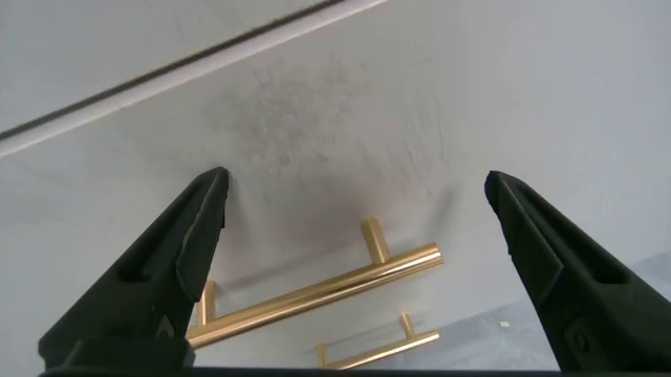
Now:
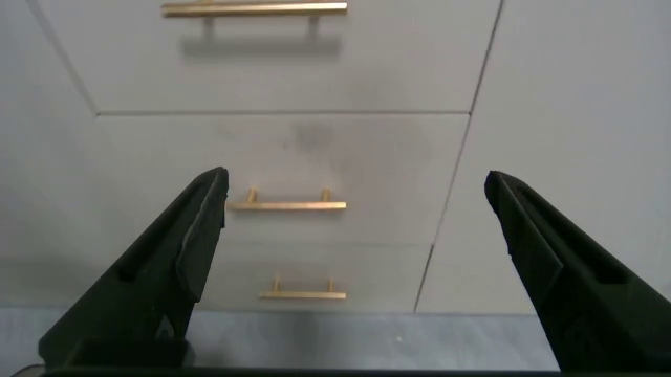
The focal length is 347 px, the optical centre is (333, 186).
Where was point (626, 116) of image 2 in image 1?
out of view
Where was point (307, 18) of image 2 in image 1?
out of view
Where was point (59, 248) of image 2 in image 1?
out of view
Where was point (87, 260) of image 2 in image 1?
out of view
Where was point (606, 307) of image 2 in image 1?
on the gripper
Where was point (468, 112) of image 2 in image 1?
out of view
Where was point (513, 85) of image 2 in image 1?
out of view
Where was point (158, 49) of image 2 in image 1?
out of view
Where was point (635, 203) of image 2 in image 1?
out of view
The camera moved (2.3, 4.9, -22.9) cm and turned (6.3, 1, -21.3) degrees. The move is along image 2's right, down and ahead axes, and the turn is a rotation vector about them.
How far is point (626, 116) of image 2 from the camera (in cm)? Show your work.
In image 1: out of view, so can't triangulate
Depth ≈ 37.9 cm
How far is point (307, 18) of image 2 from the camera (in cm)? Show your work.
In image 1: out of view, so can't triangulate
Depth ≈ 30.0 cm
